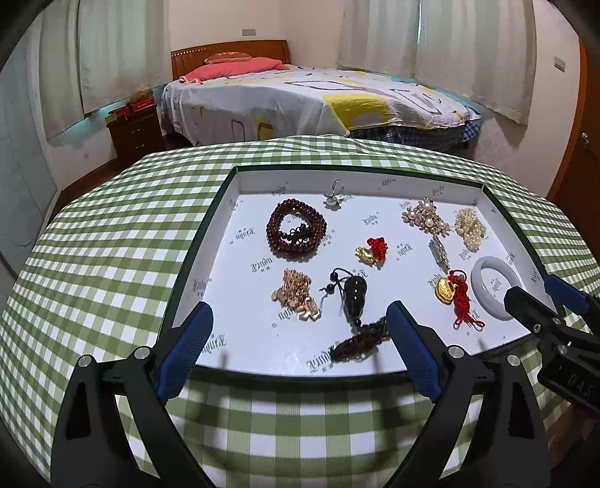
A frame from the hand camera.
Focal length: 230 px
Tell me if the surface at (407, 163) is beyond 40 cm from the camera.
no

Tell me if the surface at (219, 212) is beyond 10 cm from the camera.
yes

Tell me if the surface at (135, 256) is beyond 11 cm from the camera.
yes

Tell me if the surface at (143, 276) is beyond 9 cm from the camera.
yes

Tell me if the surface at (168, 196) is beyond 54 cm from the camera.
no

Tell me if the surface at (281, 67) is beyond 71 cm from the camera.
yes

